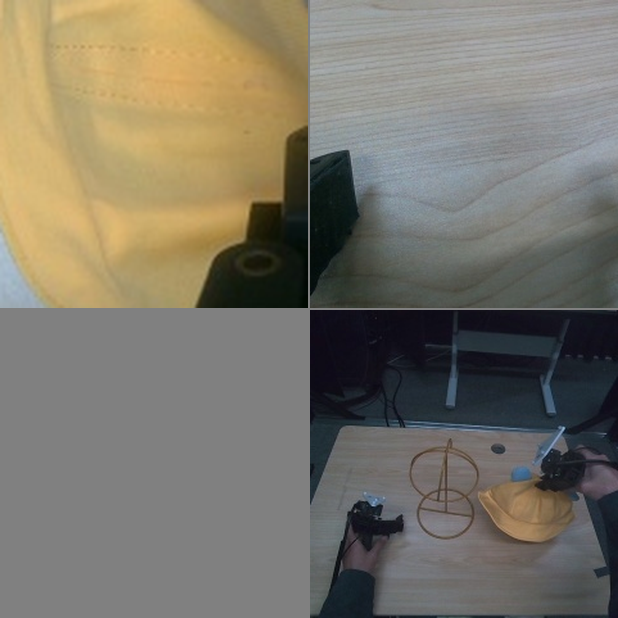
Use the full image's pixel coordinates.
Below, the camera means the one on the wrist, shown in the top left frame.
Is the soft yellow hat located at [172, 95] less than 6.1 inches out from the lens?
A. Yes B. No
A
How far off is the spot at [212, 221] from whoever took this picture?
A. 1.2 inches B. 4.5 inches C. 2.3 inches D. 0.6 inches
B
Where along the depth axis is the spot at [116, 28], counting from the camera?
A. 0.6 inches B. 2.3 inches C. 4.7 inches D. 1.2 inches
C
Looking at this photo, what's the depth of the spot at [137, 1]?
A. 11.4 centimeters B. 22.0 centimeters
A
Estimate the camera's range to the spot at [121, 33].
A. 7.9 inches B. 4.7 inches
B
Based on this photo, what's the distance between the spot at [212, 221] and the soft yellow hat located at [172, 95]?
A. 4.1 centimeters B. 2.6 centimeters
B
